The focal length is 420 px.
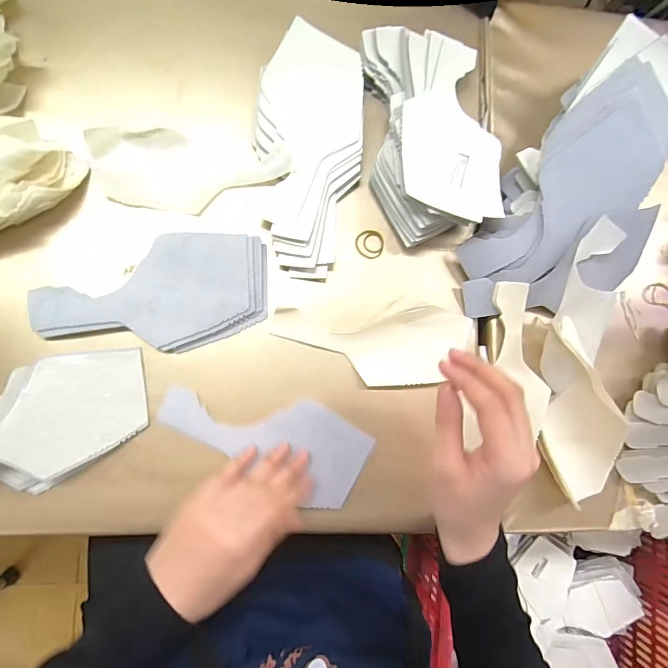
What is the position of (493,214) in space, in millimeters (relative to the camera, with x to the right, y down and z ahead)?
(137, -103, 362)

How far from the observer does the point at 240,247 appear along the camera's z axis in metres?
0.37

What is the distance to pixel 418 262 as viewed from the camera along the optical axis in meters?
0.40

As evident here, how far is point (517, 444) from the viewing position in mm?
267

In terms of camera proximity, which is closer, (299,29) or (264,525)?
(264,525)

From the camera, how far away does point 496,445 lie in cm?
26.4

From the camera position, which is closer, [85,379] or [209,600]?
[209,600]

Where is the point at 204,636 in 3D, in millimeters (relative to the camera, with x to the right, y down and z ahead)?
(-109, 253, 347)

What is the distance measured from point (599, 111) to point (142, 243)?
401 mm

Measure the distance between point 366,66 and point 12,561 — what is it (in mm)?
1195

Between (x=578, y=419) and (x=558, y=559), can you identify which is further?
(x=558, y=559)

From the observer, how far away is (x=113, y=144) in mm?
367

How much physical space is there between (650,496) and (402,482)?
0.24 meters

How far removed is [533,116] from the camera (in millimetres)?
417

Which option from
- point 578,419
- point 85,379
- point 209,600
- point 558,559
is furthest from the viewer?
point 558,559

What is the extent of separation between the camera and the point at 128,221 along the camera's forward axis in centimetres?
36.7

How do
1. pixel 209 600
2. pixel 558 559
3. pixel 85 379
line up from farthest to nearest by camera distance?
pixel 558 559 → pixel 85 379 → pixel 209 600

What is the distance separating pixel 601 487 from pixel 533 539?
33.2 cm

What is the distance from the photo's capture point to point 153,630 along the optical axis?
32.7 centimetres

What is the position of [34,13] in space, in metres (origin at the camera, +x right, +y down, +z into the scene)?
(-0.262, -0.280, 0.369)

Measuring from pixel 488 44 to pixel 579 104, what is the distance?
0.13m

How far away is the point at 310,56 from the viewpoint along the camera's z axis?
1.237 feet

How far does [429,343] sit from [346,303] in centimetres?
8.4
